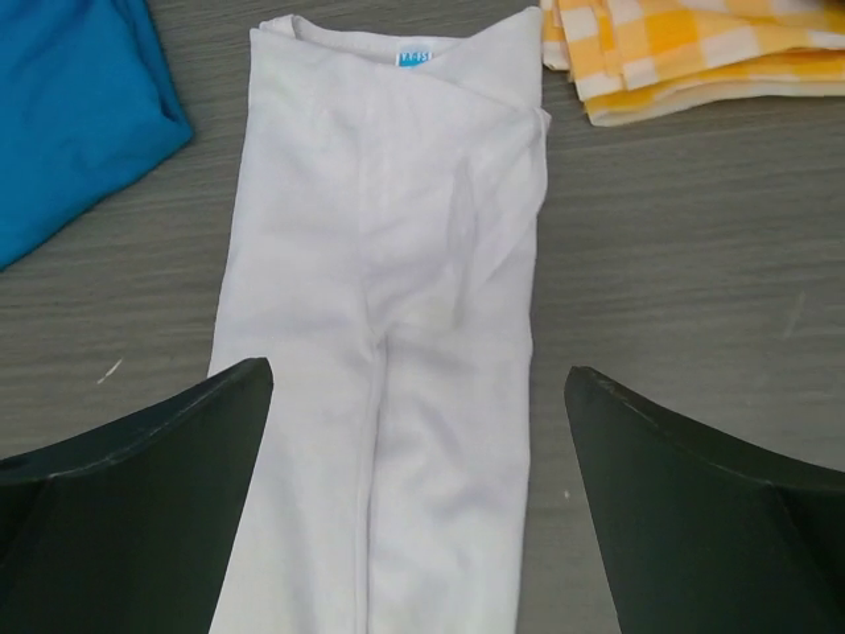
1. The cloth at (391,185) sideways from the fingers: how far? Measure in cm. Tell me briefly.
Should be 1.9 cm to the left.
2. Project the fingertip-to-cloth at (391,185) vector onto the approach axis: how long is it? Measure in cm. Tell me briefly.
Around 19.3 cm forward.
